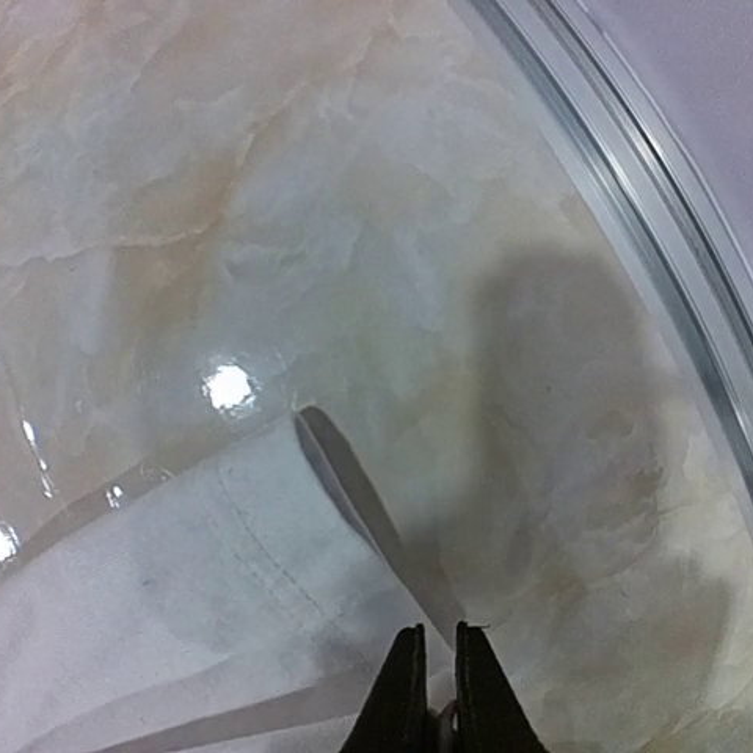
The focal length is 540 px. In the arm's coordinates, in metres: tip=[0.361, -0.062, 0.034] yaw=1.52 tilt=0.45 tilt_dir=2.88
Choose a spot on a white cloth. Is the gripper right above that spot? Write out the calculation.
White cloth: at (214, 596)
Going straight down, the gripper lands at: (427, 595)
Gap right in the picture ≈ -0.048 m
Gap up in the picture ≈ 0.005 m
Picture right, in the arm's axes = (cos(yaw), sin(yaw)) = (cos(1.52), sin(1.52)) = (0.051, 0.999)
Picture up, in the arm's axes = (-sin(yaw), cos(yaw)) = (-0.999, 0.051)
Move = gap right × picture right + gap up × picture up = -0.048 × (0.051, 0.999) + 0.005 × (-0.999, 0.051) = (-0.007, -0.048) m
New position = tip + move = (0.361, -0.062) + (-0.007, -0.048) = (0.354, -0.110) m
Length of the move = √((-0.007)² + (-0.048)²) = 0.049 m
Lined up (within 0.02 m)? 0.049 ≥ 0.02, so no
